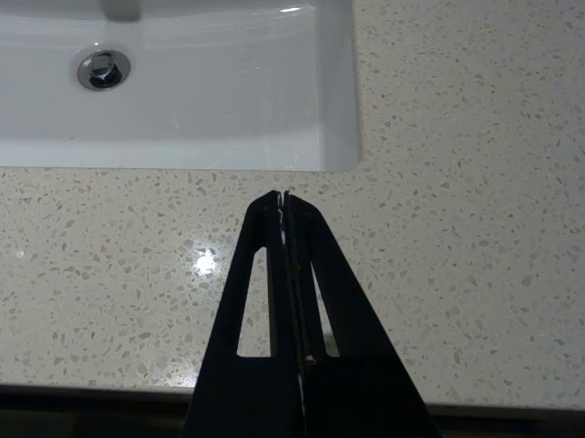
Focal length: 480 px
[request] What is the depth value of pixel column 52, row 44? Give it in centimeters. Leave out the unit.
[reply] 48.7
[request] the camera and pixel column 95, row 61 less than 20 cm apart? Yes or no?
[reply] no
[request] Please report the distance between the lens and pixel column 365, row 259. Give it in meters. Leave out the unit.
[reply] 0.223
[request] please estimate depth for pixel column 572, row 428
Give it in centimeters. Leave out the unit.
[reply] 21.1
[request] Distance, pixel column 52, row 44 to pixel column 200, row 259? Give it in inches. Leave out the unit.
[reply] 15.7
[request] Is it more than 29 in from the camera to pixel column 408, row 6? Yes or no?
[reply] no
